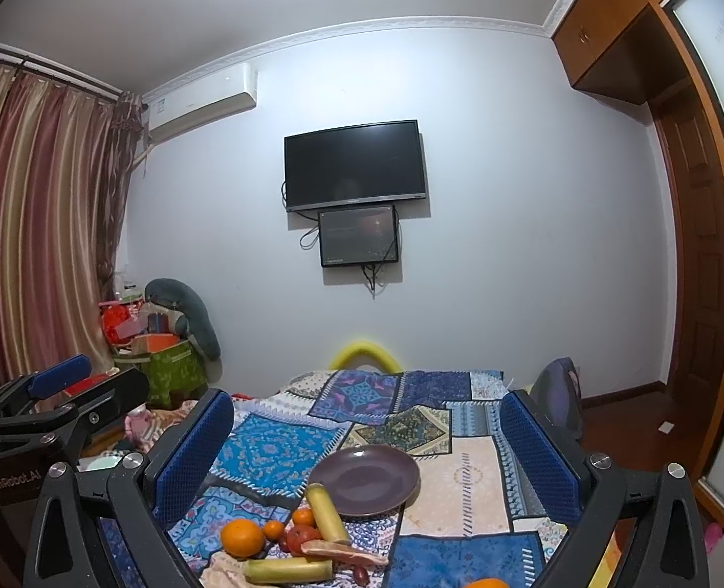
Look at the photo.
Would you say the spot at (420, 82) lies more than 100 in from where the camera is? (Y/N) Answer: N
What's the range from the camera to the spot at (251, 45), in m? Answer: I'd say 1.536 m.
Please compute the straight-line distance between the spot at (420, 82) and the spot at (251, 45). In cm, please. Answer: 115.9 cm or so.
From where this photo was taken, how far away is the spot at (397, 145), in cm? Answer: 147.9 cm.
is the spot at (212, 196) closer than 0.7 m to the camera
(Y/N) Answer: N
